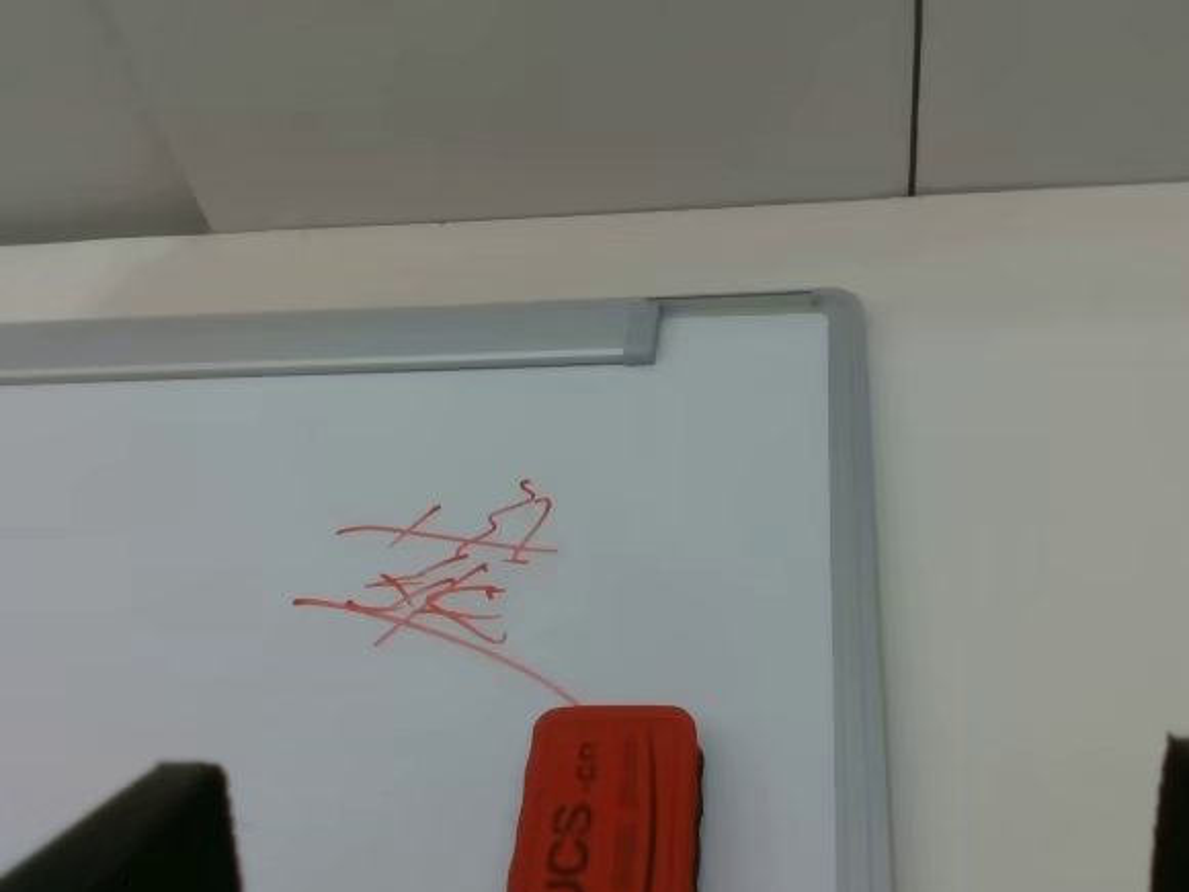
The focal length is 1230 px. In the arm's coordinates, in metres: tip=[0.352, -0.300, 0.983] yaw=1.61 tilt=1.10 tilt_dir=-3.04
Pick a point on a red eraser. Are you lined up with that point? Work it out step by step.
Red eraser: at (599, 841)
Where the gripper would land if it went straight down: below the picture
Gap right in the picture: about -0.055 m
Gap up in the picture: about 0.114 m
Picture right, in the arm's axes = (cos(yaw), sin(yaw)) = (cos(1.61), sin(1.61)) = (-0.039, 0.999)
Picture up, in the arm's axes = (-sin(yaw), cos(yaw)) = (-0.999, -0.039)
Move = gap right * picture right + gap up * picture up = -0.055 * (-0.039, 0.999) + 0.114 * (-0.999, -0.039) = (-0.112, -0.059) m
Goal = tip + move = (0.352, -0.300) + (-0.112, -0.059) = (0.240, -0.359) m
Distance to move = sqrt((-0.112)^2 + (-0.059)^2) = 0.127 m
Lined up (within 0.02 m)? 0.127 >= 0.02, so no
